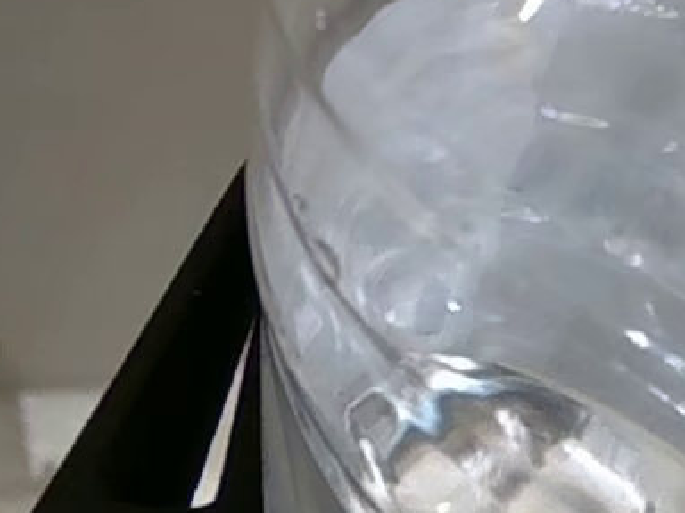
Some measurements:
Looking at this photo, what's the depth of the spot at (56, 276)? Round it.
61 centimetres

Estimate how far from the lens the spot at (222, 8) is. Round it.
42 centimetres

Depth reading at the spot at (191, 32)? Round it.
44 centimetres

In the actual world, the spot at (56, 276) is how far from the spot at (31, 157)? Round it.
12 centimetres

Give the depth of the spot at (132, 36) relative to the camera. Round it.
43 centimetres

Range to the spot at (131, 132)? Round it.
49 centimetres

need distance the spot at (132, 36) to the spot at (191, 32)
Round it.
2 centimetres

